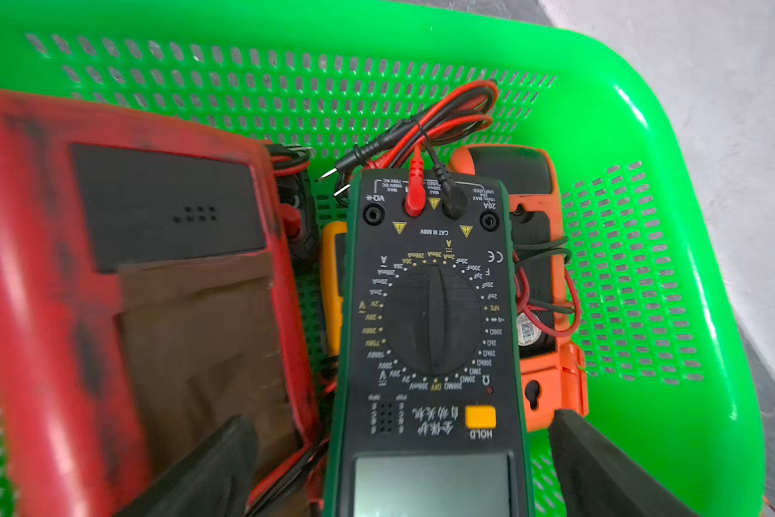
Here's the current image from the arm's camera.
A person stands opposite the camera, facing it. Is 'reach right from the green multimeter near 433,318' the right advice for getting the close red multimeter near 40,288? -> yes
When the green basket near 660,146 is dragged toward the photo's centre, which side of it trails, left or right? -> right
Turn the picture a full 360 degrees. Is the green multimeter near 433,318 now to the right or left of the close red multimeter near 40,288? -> right
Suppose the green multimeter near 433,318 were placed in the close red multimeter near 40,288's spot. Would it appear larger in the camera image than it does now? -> yes
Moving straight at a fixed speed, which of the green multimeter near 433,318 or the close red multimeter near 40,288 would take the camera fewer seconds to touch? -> the close red multimeter
